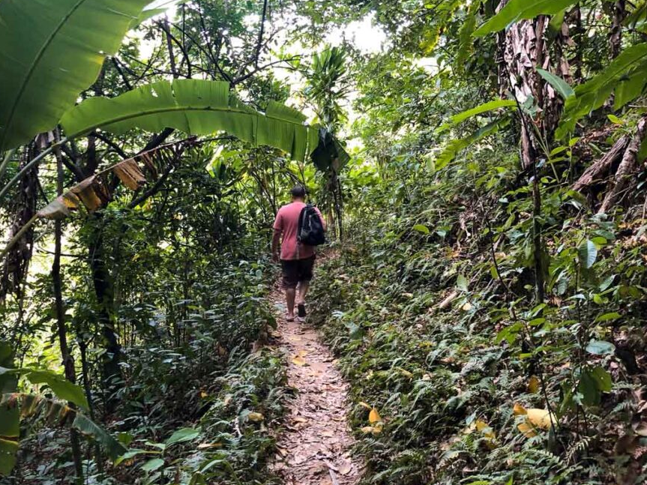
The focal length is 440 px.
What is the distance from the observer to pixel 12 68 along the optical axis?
2.20 meters

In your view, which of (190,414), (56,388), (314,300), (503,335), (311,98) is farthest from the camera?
(311,98)

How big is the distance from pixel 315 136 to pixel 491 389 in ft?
7.78

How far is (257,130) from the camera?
362 cm

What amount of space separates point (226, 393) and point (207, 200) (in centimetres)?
353

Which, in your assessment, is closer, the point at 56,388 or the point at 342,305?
the point at 56,388

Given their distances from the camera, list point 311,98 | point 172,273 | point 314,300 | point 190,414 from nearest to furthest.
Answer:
point 190,414
point 172,273
point 314,300
point 311,98

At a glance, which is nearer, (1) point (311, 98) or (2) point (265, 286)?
(2) point (265, 286)

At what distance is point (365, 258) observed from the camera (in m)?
7.77

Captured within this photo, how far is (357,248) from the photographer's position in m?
8.34

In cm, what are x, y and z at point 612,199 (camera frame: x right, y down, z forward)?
(235, -36, 372)

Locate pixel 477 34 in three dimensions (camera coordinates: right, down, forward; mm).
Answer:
(657, -892, 1901)

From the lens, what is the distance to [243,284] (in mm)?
6594

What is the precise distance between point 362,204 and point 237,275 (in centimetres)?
383

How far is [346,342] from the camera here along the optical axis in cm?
533

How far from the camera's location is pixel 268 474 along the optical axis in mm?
3193

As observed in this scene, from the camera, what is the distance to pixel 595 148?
329 cm

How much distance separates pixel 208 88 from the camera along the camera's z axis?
3.23m

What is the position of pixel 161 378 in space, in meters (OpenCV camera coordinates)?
(-1.82, 1.53, 4.94)

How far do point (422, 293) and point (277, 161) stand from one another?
200 inches

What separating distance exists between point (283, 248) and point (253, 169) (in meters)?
3.19

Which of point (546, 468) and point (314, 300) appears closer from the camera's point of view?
point (546, 468)

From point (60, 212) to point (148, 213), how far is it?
439 centimetres
